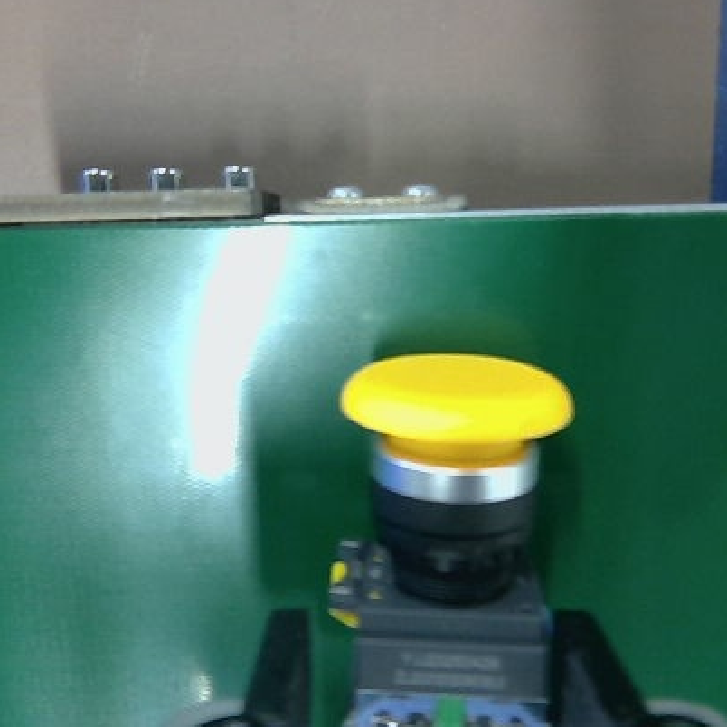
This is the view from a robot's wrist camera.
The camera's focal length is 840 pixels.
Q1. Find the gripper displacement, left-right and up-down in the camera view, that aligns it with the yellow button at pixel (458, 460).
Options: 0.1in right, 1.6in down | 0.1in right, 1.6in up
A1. 0.1in right, 1.6in up

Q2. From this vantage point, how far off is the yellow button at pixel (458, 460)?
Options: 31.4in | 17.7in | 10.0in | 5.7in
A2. 5.7in

